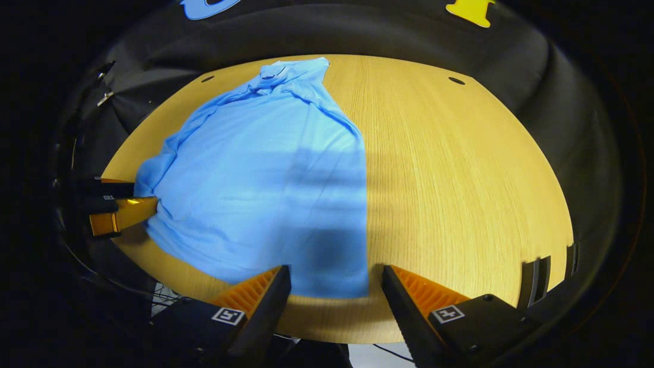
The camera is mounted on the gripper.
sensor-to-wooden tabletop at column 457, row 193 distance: 17.4 centimetres
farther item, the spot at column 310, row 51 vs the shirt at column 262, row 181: The spot at column 310, row 51
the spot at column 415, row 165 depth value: 20.2 centimetres
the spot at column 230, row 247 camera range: 15.4 centimetres
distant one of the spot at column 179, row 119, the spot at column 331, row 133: The spot at column 179, row 119
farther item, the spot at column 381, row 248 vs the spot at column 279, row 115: The spot at column 279, row 115
